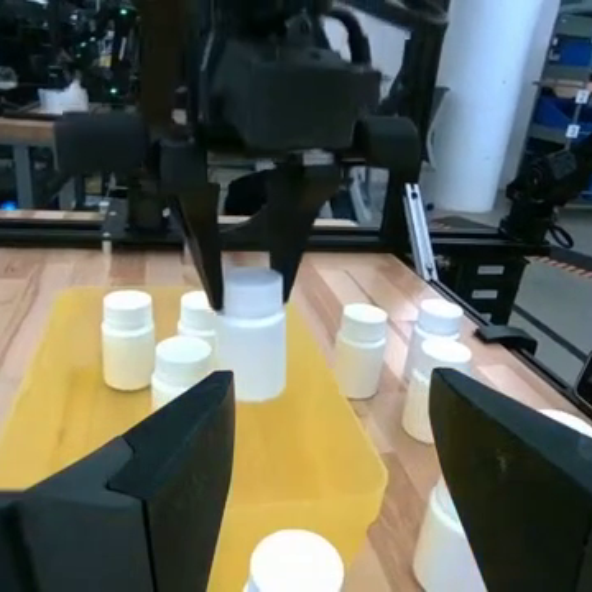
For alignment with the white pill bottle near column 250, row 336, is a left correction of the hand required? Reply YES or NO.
YES
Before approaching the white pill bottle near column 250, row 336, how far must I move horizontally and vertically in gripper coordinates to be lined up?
Shift 3.2 cm to the left and 6.1 cm down.
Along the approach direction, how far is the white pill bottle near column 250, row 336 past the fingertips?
I'd say 16.9 cm.
